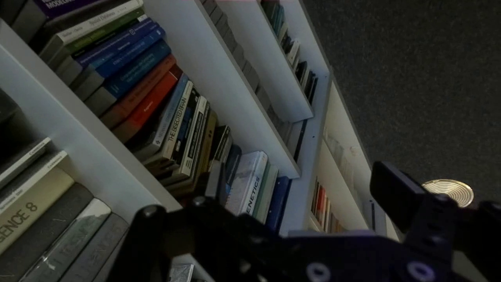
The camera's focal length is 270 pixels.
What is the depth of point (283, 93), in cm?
107.6
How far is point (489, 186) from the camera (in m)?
1.61
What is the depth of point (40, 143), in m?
0.37
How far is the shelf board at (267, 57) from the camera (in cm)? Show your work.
Actual span ≈ 12.8 cm
Endpoints: (252, 65), (282, 50)
Span in the image = √((282 - 252)² + (65 - 50)²) = 34 px
Depth = focal length · actual span / span in the image = 270 · 12.8 / 34 = 101.6 cm
